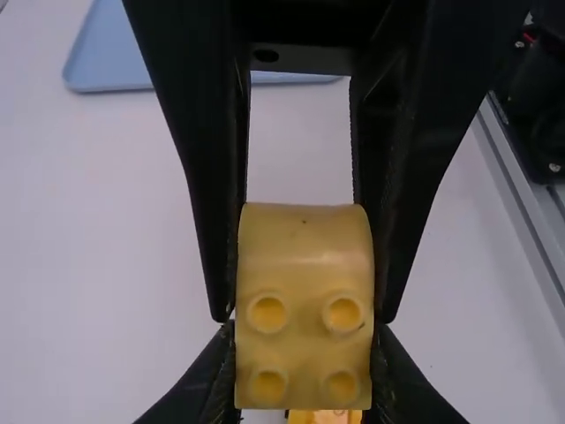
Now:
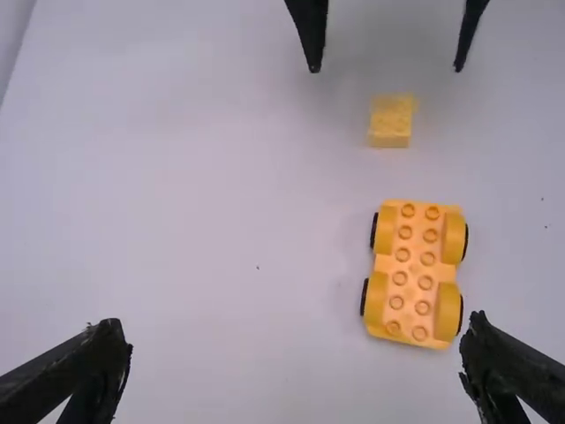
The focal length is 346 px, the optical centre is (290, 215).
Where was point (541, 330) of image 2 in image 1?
out of view
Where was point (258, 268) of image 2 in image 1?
out of view
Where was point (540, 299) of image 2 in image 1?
out of view
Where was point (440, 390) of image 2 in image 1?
out of view
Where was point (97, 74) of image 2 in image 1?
[11, 185]
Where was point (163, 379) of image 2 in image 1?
out of view
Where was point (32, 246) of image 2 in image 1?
out of view
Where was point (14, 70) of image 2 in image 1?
out of view
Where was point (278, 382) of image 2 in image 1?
out of view
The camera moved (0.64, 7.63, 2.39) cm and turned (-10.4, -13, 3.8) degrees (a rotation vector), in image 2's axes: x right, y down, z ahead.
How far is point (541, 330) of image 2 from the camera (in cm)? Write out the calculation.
Same point in image 1: out of view, so can't triangulate
Depth ≈ 21.3 cm
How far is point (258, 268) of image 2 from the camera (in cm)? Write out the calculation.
Same point in image 1: out of view, so can't triangulate
Depth ≈ 27.4 cm
